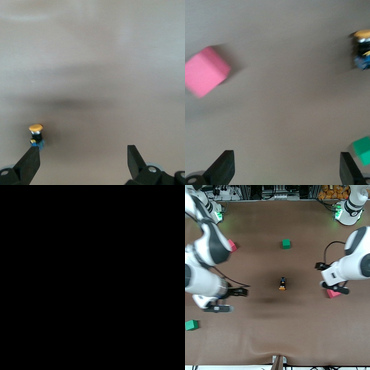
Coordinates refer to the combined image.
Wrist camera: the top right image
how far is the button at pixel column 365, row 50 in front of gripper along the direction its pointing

Approximately 8.8 in.

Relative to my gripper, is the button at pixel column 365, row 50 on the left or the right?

Should be right.

